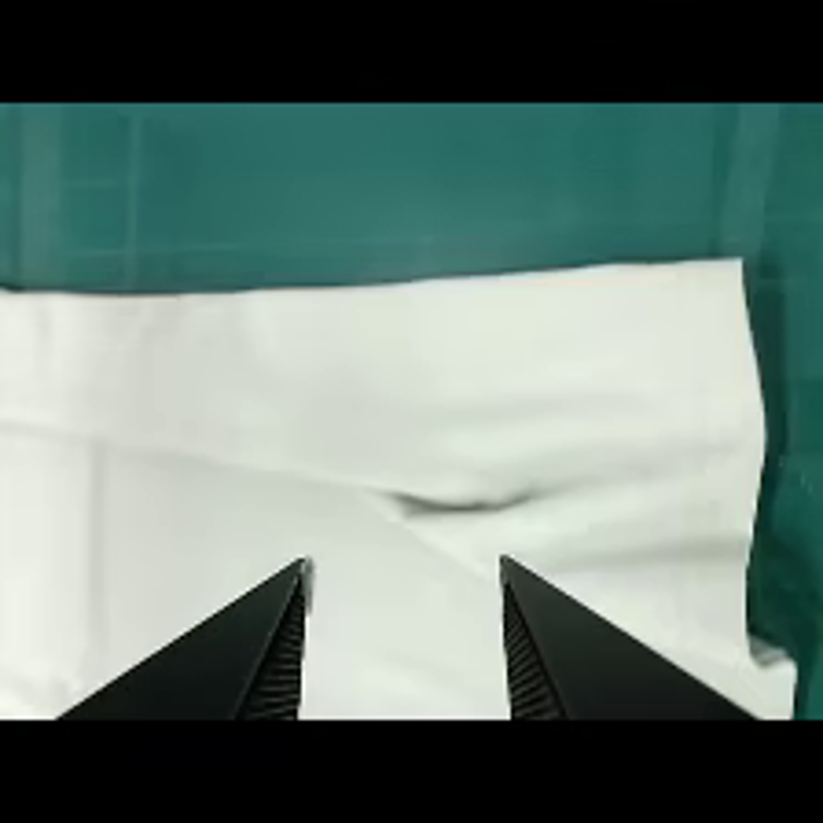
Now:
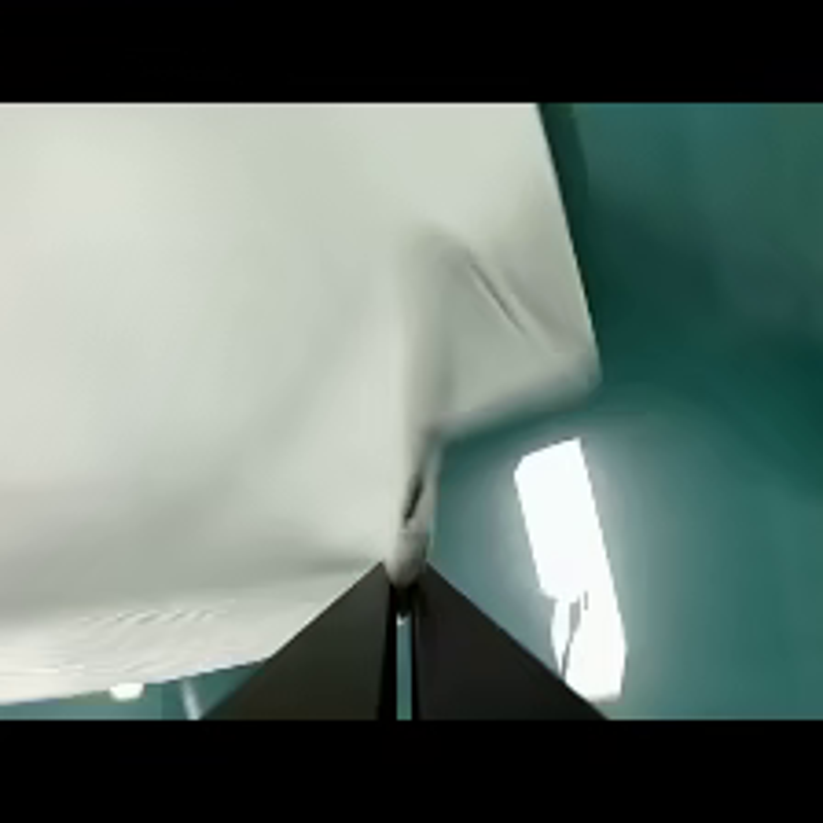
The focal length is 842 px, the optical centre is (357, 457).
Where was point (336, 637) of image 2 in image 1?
on the gripper
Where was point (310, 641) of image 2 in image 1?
on the gripper
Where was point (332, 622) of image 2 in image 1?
on the gripper
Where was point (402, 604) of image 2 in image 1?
on the gripper
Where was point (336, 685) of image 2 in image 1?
on the gripper
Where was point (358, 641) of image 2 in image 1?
on the gripper
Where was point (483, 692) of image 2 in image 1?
on the gripper
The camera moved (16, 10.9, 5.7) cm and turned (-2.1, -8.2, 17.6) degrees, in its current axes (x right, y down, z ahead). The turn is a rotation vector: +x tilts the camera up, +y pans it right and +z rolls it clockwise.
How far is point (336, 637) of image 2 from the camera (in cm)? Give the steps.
In image 1: it moves with the camera, so can't triangulate
Estimated depth ≈ 12.8 cm
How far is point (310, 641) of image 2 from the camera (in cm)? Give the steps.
In image 1: it moves with the camera, so can't triangulate
Estimated depth ≈ 12.8 cm
